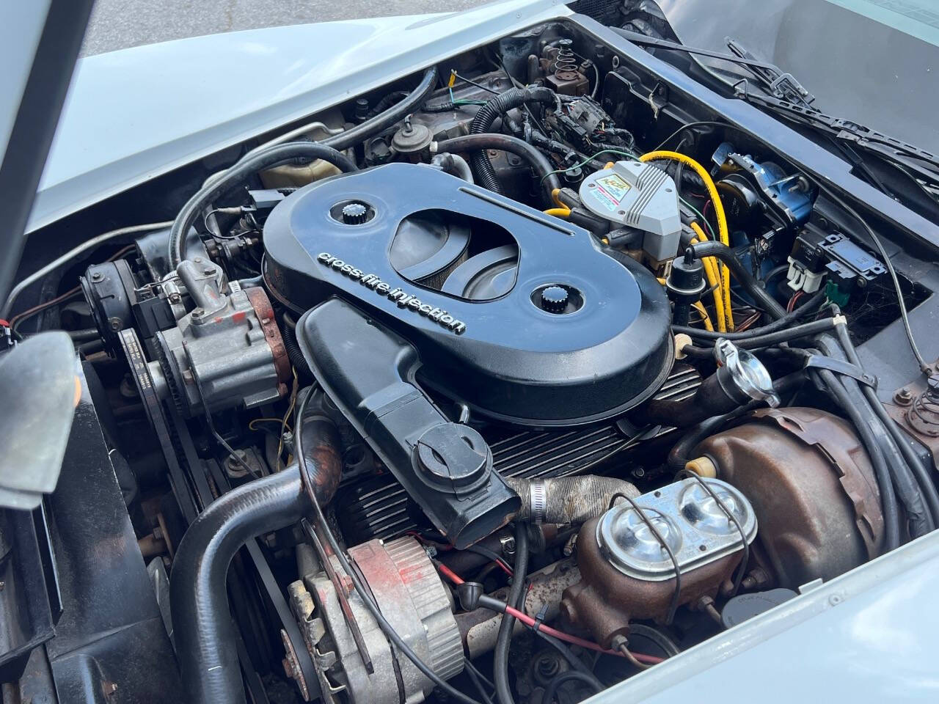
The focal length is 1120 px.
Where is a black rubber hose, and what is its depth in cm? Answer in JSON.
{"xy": [882, 444], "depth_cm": 131.9}
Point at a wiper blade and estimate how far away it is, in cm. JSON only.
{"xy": [738, 57], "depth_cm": 200.8}
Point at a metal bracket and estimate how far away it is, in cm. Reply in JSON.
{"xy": [841, 369], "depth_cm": 137.8}
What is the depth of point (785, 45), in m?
2.146
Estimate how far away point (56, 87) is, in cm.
106.4
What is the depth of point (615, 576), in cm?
125.0
